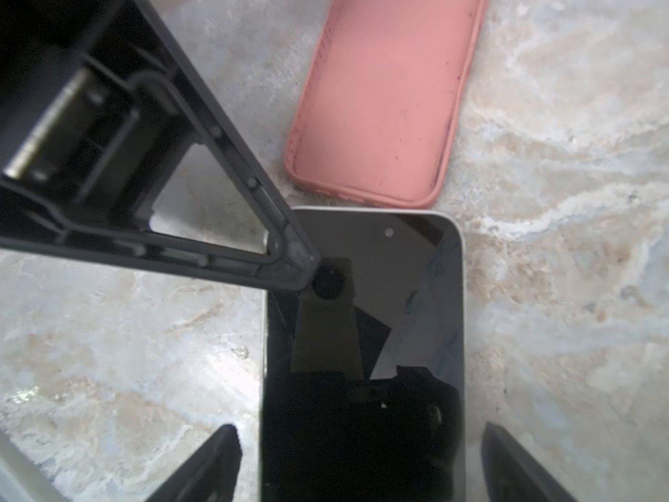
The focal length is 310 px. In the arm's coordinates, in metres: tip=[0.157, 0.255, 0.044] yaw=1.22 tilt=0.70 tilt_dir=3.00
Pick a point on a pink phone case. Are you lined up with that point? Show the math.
Pink phone case: pixel (372, 130)
Spot straight below the gripper: (366, 425)
Offset right in the picture ≈ 0.003 m
Offset up in the picture ≈ 0.120 m
Picture right, in the arm's axes = (cos(yaw), sin(yaw)) = (cos(1.22), sin(1.22)) = (0.344, 0.939)
Picture up, in the arm's axes = (-sin(yaw), cos(yaw)) = (-0.939, 0.344)
Move = offset right × picture right + offset up × picture up = 0.003 × (0.344, 0.939) + 0.120 × (-0.939, 0.344) = (-0.112, 0.044) m
Target = tip + move = (0.157, 0.255) + (-0.112, 0.044) = (0.045, 0.299) m
Distance to move = √((-0.112)² + 0.044²) = 0.120 m
Lined up (within 0.02 m)? 0.120 ≥ 0.02, so no
